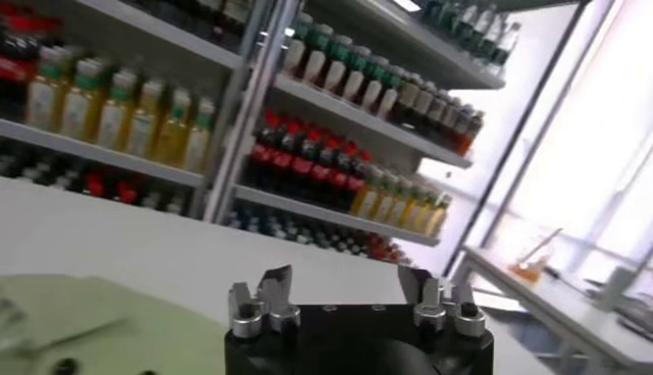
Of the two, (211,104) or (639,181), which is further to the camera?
(639,181)

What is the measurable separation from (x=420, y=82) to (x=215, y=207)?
0.831 meters

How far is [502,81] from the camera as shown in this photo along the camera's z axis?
4.341ft

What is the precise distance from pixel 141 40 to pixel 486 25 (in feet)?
4.037

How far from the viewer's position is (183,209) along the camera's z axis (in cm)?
109.7

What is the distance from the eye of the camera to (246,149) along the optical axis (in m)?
0.897

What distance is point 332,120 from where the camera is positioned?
57.17 inches

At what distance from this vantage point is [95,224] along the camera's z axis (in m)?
0.424

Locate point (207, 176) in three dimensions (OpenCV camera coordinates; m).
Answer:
(-0.335, -0.045, 0.947)

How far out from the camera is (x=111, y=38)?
108.8cm

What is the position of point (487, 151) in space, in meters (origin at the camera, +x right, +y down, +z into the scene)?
(1.072, -0.277, 2.237)

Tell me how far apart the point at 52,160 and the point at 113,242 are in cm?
84.7

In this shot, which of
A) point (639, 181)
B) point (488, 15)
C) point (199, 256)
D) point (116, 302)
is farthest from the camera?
point (639, 181)

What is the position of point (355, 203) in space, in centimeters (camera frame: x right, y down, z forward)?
(10.7, 3.9, 125.0)

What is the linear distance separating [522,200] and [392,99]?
1935mm

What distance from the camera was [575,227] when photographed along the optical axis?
2.949 m

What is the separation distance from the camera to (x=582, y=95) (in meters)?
2.396

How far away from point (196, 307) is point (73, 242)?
0.160m

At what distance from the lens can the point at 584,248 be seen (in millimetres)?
3085

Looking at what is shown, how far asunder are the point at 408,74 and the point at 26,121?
1.121 metres

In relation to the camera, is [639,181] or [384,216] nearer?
[384,216]

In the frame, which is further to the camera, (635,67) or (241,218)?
(635,67)

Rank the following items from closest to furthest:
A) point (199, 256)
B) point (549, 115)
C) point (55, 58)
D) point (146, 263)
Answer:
point (146, 263) < point (199, 256) < point (55, 58) < point (549, 115)
